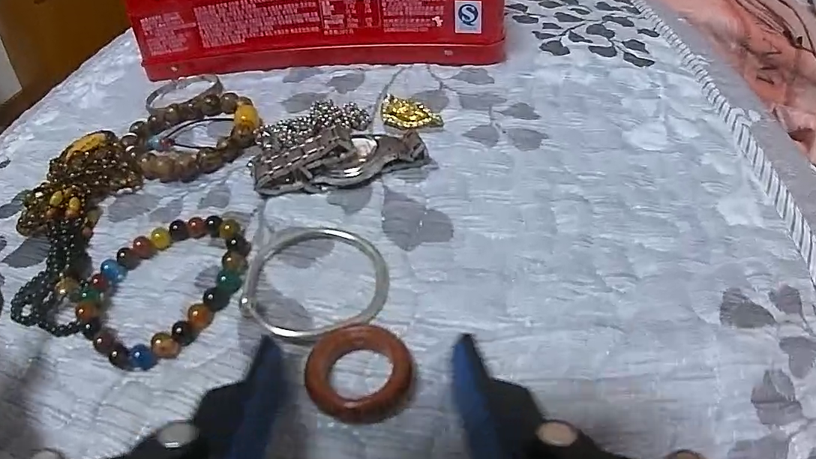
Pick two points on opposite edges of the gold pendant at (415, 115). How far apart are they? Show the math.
Physical span ≈ 2.9 cm
Edge pixels: (381, 109), (442, 120)
Apparent span = √((442 - 381)² + (120 - 109)²) = 62 px
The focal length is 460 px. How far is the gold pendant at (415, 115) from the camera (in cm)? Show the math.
Depth = focal length × physical span / apparent span = 460 × 2.9 / 62 = 21.5 cm
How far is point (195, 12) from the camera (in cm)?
24.5
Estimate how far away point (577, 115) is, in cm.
20.3
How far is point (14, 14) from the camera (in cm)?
112.1
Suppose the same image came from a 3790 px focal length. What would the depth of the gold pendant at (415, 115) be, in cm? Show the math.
Depth = focal length × physical span / apparent span = 3790 × 2.9 / 62 = 177.3 cm
